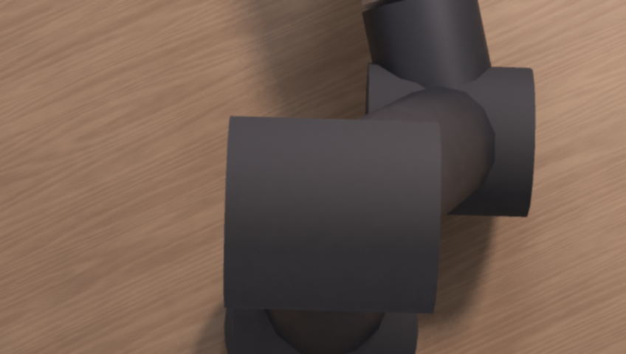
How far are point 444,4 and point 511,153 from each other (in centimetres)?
7.9

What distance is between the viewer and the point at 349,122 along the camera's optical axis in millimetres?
1003

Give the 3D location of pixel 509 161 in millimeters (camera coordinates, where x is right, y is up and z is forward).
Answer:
(94, 7, 1264)

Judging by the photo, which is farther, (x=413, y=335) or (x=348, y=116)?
(x=348, y=116)

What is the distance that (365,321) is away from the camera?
1.10m

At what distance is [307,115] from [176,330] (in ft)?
0.43

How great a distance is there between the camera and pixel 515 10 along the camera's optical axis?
1.37 m

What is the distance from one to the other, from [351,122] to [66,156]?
1.261 feet

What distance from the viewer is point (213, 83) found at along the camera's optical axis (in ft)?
4.48

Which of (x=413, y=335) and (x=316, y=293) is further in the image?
(x=413, y=335)

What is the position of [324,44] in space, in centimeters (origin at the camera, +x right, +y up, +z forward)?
(0.6, 6.9, 136.9)

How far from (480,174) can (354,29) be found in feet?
0.58

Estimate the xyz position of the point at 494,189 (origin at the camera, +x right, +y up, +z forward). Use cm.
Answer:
(8.8, -0.6, 127.1)

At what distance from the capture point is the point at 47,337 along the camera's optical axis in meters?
1.35

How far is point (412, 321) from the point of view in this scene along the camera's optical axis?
1.15 m

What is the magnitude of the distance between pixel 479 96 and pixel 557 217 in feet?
0.38

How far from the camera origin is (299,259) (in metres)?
0.98

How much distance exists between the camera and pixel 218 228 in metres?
1.36

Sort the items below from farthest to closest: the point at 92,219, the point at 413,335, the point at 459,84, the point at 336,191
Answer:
1. the point at 92,219
2. the point at 459,84
3. the point at 413,335
4. the point at 336,191

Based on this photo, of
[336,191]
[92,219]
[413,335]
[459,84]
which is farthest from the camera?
[92,219]

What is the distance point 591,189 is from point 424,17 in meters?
0.15

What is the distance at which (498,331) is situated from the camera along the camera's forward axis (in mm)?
1350

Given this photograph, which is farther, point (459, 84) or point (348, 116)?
point (348, 116)
